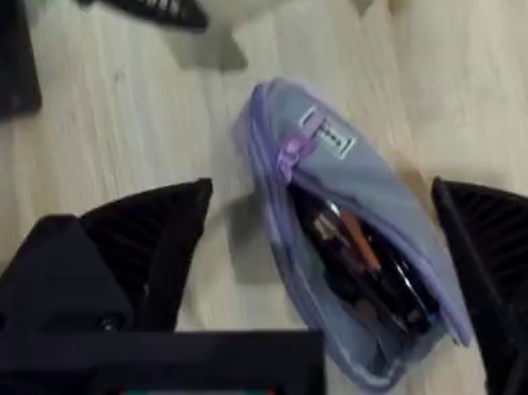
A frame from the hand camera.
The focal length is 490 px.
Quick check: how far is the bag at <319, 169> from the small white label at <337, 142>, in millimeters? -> 35
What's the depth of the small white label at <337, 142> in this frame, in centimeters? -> 33.5
